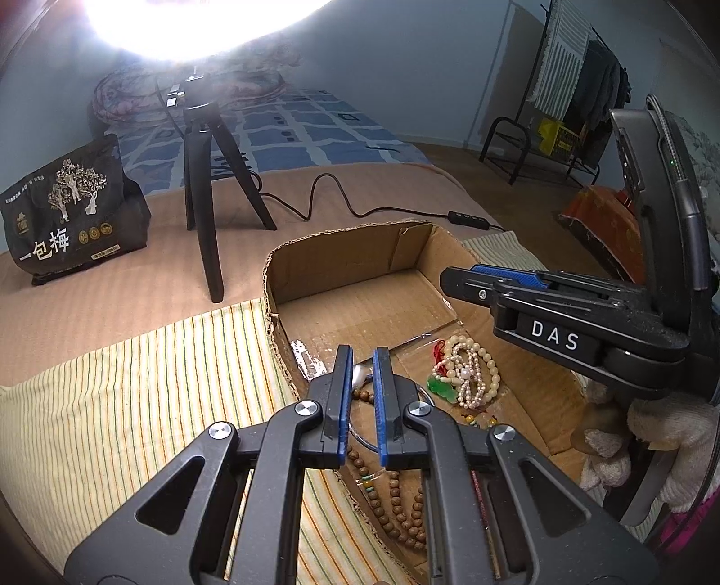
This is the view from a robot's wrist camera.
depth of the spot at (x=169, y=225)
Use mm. ~302 mm
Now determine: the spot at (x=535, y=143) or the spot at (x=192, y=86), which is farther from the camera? the spot at (x=535, y=143)
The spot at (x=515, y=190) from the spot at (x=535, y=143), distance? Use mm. ~472 mm
